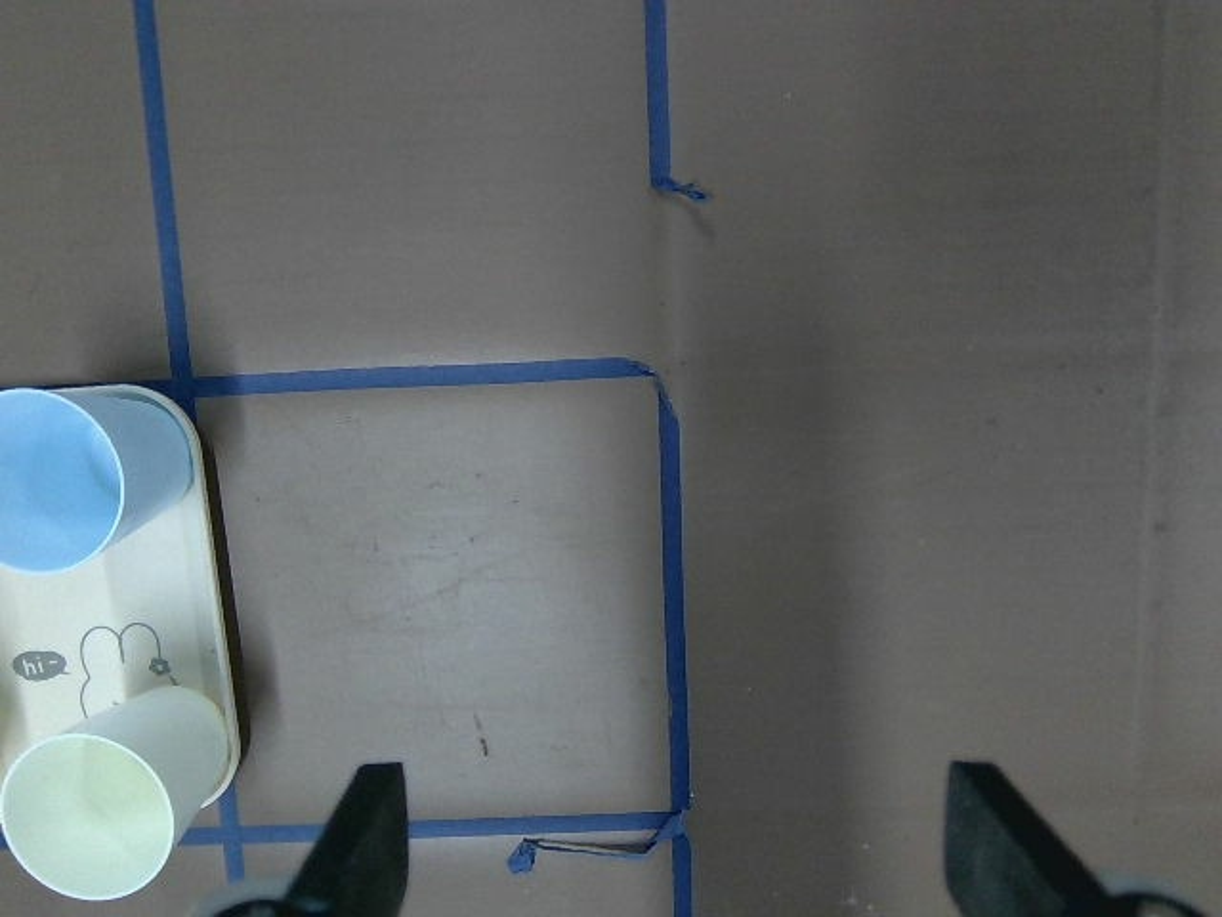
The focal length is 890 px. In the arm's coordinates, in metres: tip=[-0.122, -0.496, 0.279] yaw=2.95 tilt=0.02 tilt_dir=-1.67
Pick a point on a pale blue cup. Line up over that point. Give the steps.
Pale blue cup: pixel (96, 463)
Spot straight below the gripper: (646, 524)
Gap right in the image ≈ -0.275 m
Gap up in the image ≈ 0.038 m
Image right, in the arm's axes = (cos(yaw), sin(yaw)) = (cos(2.95), sin(2.95)) = (-0.982, 0.190)
Image up, in the arm's axes = (-sin(yaw), cos(yaw)) = (-0.190, -0.982)
Move = gap right × image right + gap up × image up = -0.275 × (-0.982, 0.190) + 0.038 × (-0.190, -0.982) = (0.263, -0.090) m
Goal = tip + move = (-0.122, -0.496) + (0.263, -0.090) = (0.141, -0.586) m
Length of the move = √(0.263² + (-0.090)²) = 0.278 m
Lined up already (within 0.02 m)? 0.278 ≥ 0.02, so no
